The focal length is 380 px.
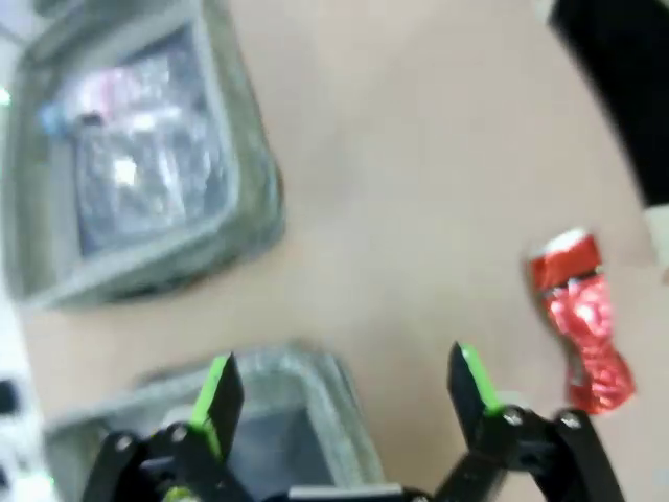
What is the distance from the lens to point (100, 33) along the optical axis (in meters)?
0.295

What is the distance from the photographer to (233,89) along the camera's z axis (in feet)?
0.804

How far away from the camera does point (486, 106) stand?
0.273 m

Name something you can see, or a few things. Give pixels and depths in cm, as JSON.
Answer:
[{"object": "red can", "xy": [579, 322], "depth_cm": 20.3}]

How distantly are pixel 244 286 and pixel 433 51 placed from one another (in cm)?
24.8

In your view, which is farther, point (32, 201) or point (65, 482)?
point (32, 201)

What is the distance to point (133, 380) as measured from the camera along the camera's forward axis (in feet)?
0.916

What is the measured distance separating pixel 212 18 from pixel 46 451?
1.167 feet

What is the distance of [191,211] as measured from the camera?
28.7 centimetres

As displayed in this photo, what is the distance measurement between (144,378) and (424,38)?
373mm

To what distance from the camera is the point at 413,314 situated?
0.258 m

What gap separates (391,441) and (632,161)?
0.303 m

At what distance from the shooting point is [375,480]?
0.216m

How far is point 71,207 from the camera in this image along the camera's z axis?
30.7cm

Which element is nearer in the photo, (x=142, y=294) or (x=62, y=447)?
(x=62, y=447)

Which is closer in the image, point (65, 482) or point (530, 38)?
point (65, 482)

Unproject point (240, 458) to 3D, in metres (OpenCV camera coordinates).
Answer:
(-0.068, 0.149, 0.253)

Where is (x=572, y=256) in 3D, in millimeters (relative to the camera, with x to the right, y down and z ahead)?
(148, -1, 204)
